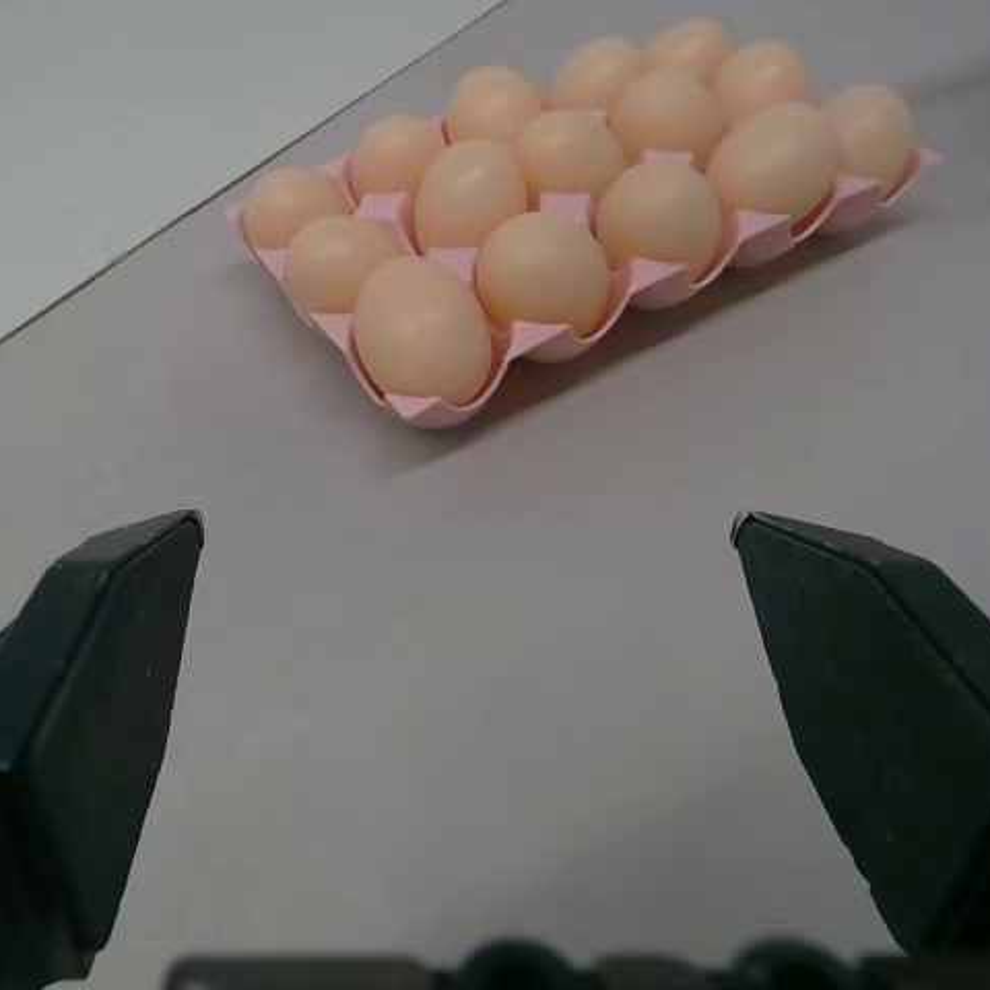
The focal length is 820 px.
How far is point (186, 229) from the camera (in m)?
0.343
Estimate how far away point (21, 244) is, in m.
0.352
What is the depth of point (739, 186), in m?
0.257
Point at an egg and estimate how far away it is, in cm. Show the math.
Pixel: (421, 331)
Edges: (353, 317), (489, 338)
Apparent span = sqrt((489 - 353)**2 + (338 - 317)**2) = 138 px
Actual span ~ 4.1 cm
Depth = focal length * actual span / apparent span = 820 * 4.1 / 138 = 24.4 cm
